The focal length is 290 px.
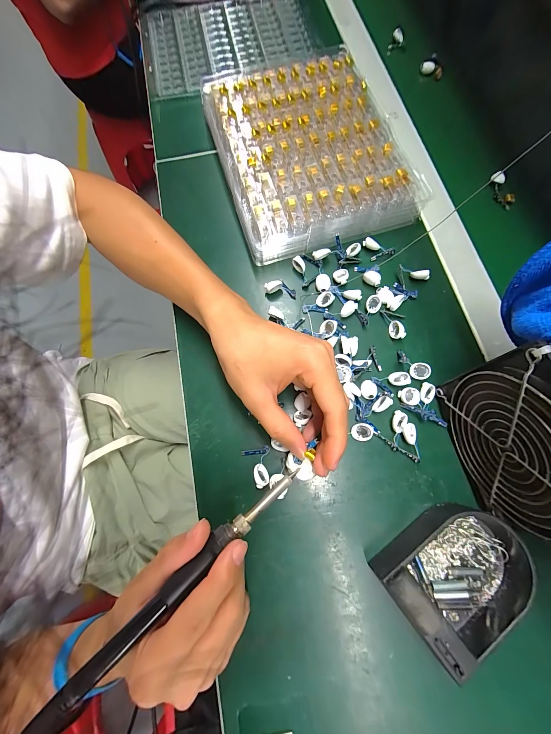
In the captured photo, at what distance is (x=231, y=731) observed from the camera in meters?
0.206

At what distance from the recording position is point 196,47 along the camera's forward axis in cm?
43.0

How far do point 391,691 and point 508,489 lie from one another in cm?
17.2

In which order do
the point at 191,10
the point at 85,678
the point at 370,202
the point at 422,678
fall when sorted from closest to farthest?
the point at 85,678, the point at 422,678, the point at 370,202, the point at 191,10

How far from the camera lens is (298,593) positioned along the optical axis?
0.231 m

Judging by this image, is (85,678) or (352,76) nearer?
(85,678)

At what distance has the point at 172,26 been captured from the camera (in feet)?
1.382

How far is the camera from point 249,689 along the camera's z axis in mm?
214

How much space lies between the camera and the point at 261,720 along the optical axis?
8.25 inches

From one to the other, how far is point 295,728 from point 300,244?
403 millimetres

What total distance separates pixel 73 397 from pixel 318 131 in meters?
0.453

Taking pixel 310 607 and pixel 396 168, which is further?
pixel 396 168

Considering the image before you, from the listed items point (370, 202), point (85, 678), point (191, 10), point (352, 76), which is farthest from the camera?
point (191, 10)

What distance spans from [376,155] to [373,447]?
31.9cm

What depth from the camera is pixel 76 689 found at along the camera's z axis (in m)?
0.161

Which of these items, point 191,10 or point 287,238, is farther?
point 191,10

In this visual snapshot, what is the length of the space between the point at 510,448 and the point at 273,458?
17.7 centimetres

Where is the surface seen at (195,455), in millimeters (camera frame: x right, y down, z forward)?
(-74, 82, 265)

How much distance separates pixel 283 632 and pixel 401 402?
8.36 inches

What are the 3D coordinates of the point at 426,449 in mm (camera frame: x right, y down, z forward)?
(136, 74, 258)

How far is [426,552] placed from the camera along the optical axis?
0.747 ft

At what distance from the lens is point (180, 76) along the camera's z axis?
411 mm

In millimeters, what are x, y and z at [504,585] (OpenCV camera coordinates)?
(179, 171, 225)
